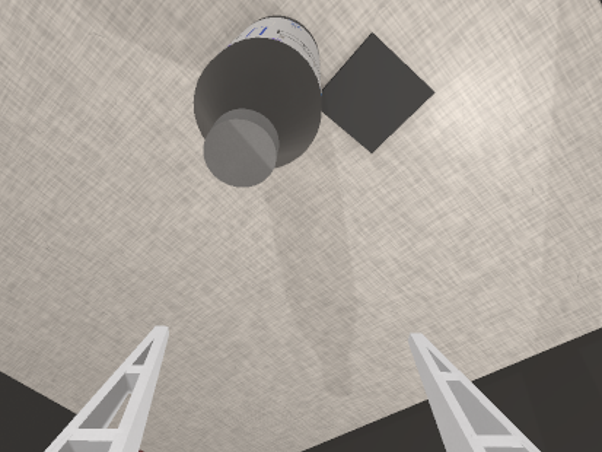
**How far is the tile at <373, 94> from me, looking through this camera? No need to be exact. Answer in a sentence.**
The tile at <373, 94> sits about 32 centimeters away.

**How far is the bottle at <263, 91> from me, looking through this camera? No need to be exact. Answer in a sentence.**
The bottle at <263, 91> sits about 17 centimeters away.

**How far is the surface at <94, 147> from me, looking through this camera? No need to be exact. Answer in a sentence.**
The surface at <94, 147> sits about 36 centimeters away.

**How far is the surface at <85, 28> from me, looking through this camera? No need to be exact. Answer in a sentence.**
The surface at <85, 28> sits about 30 centimeters away.

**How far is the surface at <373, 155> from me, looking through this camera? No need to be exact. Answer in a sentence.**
The surface at <373, 155> sits about 35 centimeters away.

